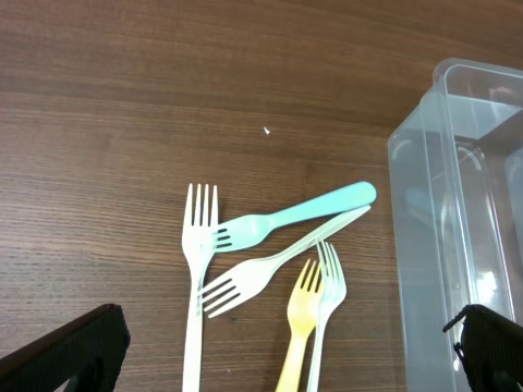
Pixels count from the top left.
Query: A caption banner slides in from one edge of the photo. From which edge, bottom or top, must it come to cover the yellow fork at 303,304 before the white fork at 197,233?
Result: Bottom
Query: Counting everything to the gripper's right as seen by the camera, is the white fork at 197,233 one of the things counted?
Result: No
Query: Suppose a calibration error shifted a marker from the yellow fork at 303,304 to the white fork at 197,233. In which direction is the shift, right or left?
Result: Left
Query: In top-left-origin pixel coordinates, would checking whether the y of the yellow fork at 303,304 exceeds the y of the white fork at 197,233 return true?
Result: Yes
